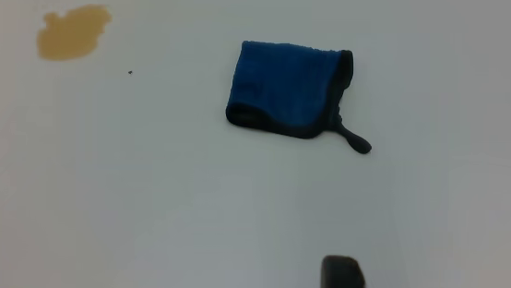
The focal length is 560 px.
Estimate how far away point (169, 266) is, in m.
0.48
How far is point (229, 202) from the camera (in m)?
0.51
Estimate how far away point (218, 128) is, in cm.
55.0
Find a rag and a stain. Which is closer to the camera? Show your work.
Rag: pixel (290, 90), depth ≈ 55.7 cm
Stain: pixel (73, 32), depth ≈ 61.4 cm
Compare the depths: 55.7 < 61.4
Answer: rag
